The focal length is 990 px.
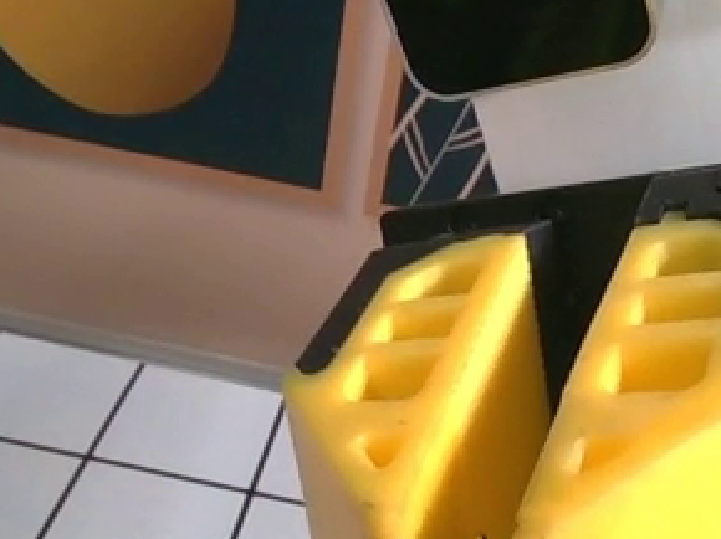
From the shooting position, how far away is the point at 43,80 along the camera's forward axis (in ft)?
2.230

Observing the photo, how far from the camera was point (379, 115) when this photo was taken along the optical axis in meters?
0.651

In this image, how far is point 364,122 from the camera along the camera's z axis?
655 millimetres

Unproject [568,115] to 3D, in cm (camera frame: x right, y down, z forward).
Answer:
(3.5, -2.6, 16.5)

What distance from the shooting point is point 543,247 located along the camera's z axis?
0.495 ft

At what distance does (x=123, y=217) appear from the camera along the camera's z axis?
72.0 cm

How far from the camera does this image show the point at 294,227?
2.298 feet

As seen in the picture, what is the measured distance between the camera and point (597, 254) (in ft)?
0.519

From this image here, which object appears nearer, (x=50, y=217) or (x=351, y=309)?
(x=351, y=309)

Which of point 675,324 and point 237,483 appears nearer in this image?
point 675,324

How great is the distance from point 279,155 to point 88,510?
26.0 centimetres

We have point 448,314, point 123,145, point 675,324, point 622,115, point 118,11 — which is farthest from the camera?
point 123,145

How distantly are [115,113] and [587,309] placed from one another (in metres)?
0.572

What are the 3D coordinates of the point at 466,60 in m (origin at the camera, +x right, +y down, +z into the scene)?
(0.018, -0.035, 0.163)

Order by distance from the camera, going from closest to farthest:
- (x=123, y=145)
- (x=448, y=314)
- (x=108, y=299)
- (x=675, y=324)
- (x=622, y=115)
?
(x=675, y=324) < (x=448, y=314) < (x=622, y=115) < (x=123, y=145) < (x=108, y=299)

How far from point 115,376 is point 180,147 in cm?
16.0

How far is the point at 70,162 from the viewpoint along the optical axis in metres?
0.707

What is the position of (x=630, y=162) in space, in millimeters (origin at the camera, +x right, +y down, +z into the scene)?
(46, -18, 166)

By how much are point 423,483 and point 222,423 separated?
553 millimetres

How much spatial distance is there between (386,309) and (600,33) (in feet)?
0.188

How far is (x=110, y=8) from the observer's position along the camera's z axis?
25.39 inches

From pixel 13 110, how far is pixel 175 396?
0.740 ft
